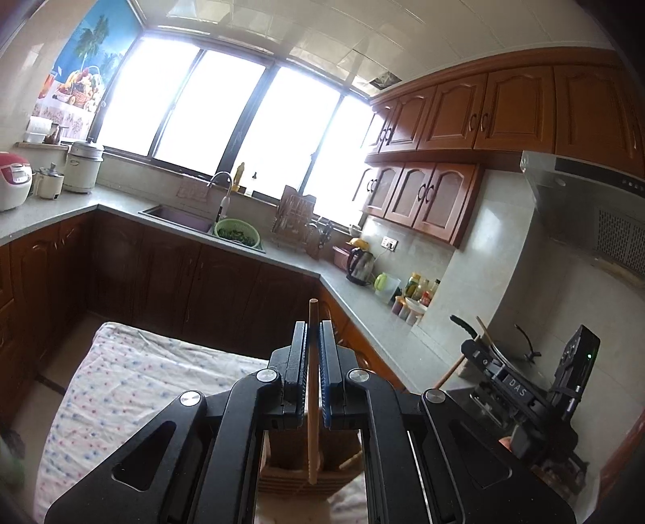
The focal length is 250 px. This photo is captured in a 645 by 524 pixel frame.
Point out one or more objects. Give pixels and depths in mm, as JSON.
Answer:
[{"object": "wooden utensil holder", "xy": [281, 463], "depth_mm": 240}, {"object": "floral tablecloth", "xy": [120, 387], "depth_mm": 317}]

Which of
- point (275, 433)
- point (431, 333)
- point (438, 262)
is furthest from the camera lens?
point (438, 262)

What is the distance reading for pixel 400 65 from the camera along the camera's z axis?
1170 mm

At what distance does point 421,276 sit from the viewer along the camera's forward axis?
145.1 cm

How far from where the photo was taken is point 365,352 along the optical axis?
3.053ft

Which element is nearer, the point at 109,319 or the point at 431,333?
the point at 431,333

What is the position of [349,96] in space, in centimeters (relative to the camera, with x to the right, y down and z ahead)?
(36.0, -153.2, 188.4)

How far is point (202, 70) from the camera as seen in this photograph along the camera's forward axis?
1481 mm

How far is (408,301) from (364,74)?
1683 mm

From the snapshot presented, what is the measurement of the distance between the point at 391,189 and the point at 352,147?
0.78 metres

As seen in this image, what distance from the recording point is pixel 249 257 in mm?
1351

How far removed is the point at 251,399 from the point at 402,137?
5.409 feet

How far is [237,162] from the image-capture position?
1.85 meters

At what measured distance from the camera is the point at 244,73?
1597 millimetres

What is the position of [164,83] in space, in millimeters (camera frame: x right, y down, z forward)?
(-1231, -1526, 1405)

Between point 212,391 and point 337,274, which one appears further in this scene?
point 337,274

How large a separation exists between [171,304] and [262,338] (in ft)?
2.00

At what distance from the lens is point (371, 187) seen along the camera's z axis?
69.03 inches
